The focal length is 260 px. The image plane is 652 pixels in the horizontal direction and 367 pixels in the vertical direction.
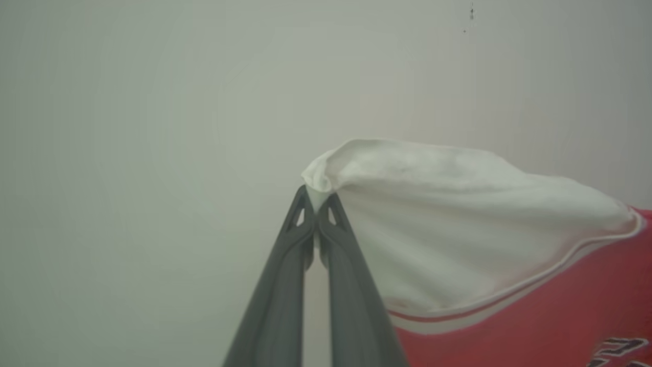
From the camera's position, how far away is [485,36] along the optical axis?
0.34 metres

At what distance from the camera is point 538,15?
0.34 meters

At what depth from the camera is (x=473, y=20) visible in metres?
0.34

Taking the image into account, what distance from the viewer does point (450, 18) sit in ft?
1.10

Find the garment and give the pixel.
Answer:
[542, 290]

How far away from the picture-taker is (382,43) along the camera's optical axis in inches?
13.46

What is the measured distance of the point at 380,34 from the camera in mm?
338

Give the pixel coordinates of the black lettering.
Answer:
[619, 352]

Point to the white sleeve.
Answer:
[462,214]

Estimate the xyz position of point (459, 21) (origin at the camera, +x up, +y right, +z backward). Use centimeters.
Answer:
(22.1, 18.2, -33.6)

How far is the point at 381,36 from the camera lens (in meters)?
0.34

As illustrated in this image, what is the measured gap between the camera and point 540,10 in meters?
0.34

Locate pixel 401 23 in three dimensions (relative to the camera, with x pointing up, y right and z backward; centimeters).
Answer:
(21.6, 10.2, -33.6)
